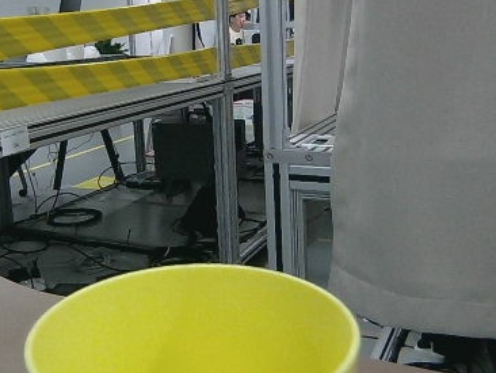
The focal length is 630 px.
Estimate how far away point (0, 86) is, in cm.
129.6
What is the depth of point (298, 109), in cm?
111.2
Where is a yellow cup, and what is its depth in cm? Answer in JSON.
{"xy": [179, 358], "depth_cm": 16.1}
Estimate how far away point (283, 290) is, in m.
0.157
